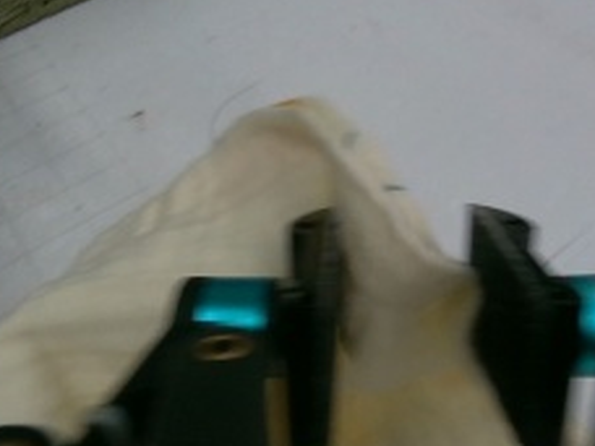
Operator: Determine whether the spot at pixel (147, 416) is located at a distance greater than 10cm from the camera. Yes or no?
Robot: no
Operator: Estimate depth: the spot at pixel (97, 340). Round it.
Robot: 19cm or so.
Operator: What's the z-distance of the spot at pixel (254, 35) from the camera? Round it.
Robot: Roughly 28cm from the viewpoint.
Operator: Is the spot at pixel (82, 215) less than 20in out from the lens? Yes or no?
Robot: yes
